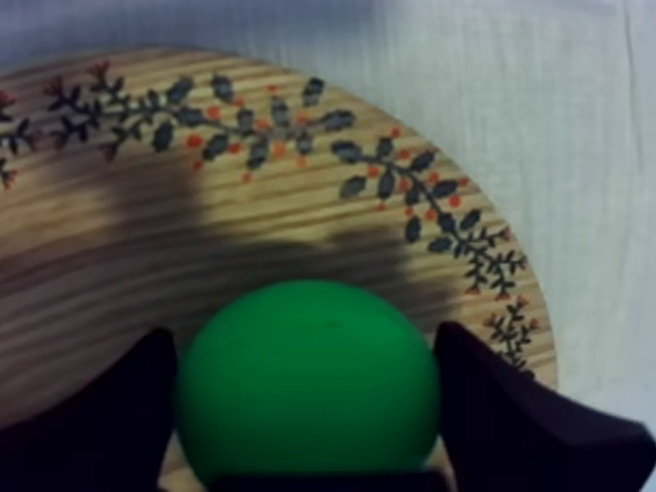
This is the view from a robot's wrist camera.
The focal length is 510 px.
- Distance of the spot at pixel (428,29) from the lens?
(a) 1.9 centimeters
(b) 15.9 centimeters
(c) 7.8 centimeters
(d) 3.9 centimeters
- (b)
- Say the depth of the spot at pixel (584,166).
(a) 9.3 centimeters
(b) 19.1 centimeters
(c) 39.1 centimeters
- (b)
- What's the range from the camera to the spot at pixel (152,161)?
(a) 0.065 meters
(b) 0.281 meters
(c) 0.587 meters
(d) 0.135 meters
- (d)
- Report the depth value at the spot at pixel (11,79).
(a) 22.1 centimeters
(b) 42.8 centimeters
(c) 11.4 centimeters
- (c)
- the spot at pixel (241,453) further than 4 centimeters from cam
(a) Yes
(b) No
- (a)
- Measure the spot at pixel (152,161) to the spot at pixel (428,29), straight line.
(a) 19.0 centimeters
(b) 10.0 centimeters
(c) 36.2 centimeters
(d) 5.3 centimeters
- (b)
